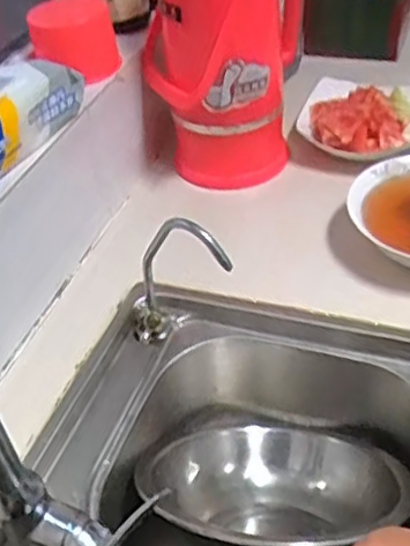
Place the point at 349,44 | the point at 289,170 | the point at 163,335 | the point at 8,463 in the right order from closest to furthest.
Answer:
the point at 8,463, the point at 163,335, the point at 289,170, the point at 349,44

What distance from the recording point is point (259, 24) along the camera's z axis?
846 mm

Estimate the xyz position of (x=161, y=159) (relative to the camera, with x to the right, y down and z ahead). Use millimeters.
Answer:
(-63, -163, 994)

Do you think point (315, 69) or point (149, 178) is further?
point (315, 69)

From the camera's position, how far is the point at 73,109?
2.573 ft

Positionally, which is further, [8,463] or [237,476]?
[237,476]

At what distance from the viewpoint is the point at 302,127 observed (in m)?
1.017

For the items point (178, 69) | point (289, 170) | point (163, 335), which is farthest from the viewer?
point (289, 170)

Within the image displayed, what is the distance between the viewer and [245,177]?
991 mm

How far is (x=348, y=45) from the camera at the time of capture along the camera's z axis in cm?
131.8

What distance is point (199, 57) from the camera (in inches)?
32.76

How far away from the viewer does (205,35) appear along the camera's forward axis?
815mm

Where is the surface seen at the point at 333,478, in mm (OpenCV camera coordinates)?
(139, 223, 750)

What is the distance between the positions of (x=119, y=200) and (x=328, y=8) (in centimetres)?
60.6

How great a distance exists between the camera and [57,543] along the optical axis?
540 mm

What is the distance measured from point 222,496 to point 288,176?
0.455 meters

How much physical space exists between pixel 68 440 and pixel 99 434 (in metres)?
0.031

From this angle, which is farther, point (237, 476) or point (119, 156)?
point (119, 156)

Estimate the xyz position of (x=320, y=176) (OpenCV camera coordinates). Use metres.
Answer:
(0.162, -0.136, 0.961)

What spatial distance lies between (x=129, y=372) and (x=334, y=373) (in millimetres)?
226

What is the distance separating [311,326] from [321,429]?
0.140m

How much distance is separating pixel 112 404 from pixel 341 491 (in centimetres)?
26.0

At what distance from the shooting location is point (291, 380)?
810mm
